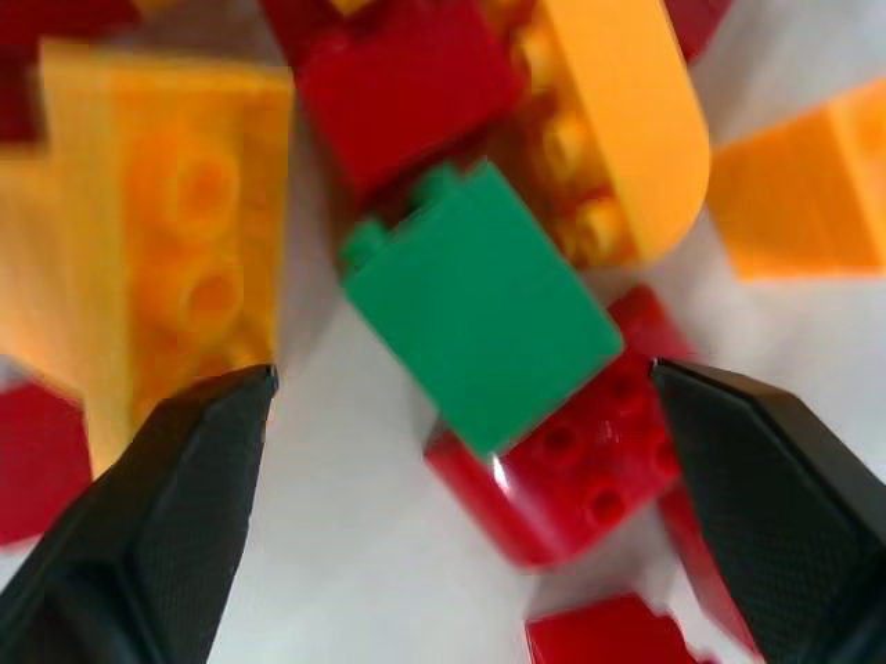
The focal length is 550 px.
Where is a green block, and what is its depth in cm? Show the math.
Position in the image: (465, 291)
Edge pixels: (410, 217), (558, 405)
Size in the image = √((558 - 410)² + (405 - 217)²) = 239 px
True size ≈ 3.8 cm
Distance from the camera = focal length × true size / size in the image = 550 × 3.8 / 239 = 8.7 cm
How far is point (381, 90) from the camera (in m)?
0.084
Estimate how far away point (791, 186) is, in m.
0.102
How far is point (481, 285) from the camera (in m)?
0.085
